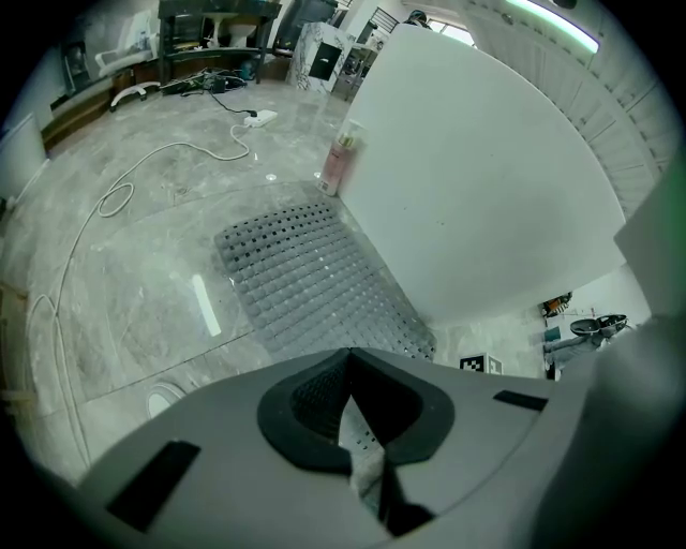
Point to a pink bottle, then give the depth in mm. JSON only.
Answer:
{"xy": [341, 162], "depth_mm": 440}

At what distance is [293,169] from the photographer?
53.5cm

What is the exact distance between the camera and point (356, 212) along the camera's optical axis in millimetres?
540

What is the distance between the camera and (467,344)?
55.3 centimetres

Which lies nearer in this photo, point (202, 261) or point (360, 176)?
point (202, 261)

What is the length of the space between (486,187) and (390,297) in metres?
0.368

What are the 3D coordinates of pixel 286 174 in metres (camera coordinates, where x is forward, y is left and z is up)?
(0.511, 0.214, 0.345)

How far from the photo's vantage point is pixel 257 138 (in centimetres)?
53.9

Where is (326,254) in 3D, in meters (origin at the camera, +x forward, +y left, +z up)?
(0.440, 0.055, 0.044)

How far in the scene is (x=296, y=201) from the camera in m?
0.477

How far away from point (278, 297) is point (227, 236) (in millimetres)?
195

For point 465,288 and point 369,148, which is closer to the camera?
point 465,288

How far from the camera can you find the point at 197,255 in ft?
0.976

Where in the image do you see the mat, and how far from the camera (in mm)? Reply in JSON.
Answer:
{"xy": [312, 280], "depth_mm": 392}

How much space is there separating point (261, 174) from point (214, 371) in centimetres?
57.5

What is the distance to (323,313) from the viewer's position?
1.212 ft

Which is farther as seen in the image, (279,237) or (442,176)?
(279,237)

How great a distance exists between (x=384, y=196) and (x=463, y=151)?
23.3cm

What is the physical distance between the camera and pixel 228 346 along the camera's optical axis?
26.2 centimetres
